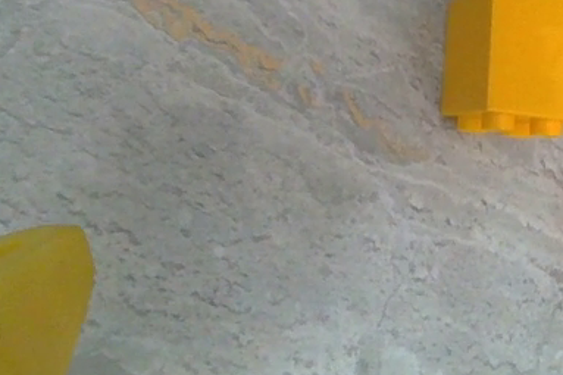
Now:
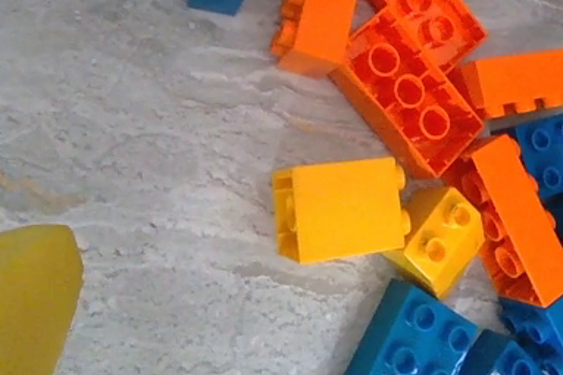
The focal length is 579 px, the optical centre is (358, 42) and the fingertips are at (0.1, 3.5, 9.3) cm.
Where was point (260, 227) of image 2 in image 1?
out of view
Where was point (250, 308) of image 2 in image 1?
[560, 318]
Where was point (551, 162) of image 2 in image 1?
out of view
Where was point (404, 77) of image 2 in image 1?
out of view
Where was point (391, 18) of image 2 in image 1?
out of view
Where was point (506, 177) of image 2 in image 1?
out of view
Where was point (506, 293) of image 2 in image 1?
out of view
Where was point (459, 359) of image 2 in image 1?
out of view
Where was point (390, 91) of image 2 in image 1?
out of view
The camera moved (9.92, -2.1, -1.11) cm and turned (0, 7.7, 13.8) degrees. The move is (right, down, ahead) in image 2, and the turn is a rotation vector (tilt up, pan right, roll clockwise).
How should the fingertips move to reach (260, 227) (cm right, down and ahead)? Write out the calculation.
Same point in image 1: out of view, so can't triangulate
Estimated depth ~ 21.6 cm
Right of the camera = (x - centre x) * depth / focal length = (260 - 358) * 21.6 / 579 = -3.7 cm
Down from the camera = (y - centre y) * depth / focal length = (227 - 42) * 21.6 / 579 = 6.9 cm
Offset = (right, down, depth) - fingertips = (-3.7, 6.9, 21.6) - (0.1, 3.5, 9.3) = (-3.8, 3.4, 12.3) cm
Would closing now pinch that exact spot? no
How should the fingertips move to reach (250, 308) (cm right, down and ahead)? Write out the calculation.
Same point in image 1: (560, 318)
Lens distortion: small
Without the rotation = (560, 318) rotated by (0, -7.7, -13.8) degrees = (533, 261)
Shift in x = 533 - 250 = 283 px
Pixels from centre = 533 - 358 = 175 px
Depth = (focal length * move right - pixels from centre * move ahead) / shift = (579 * 9.92 - 175 * (-1.11)) / 283 = (5743.68 - (-194.25)) / 283 = 5937.93 / 283 = 21.0 cm
Right of the camera = (x - centre x) * depth / focal length = (250 - 358) * 21.0 / 579 = -3.9 cm
Down from the camera = (y - centre y) * depth / focal length = (308 - 42) * 21.0 / 579 = 9.6 cm
Offset = (right, down, depth) - fingertips = (-3.9, 9.6, 21.0) - (0.1, 3.5, 9.3) = (-4.0, 6.1, 11.7) cm
Would closing now pinch that exact spot? no
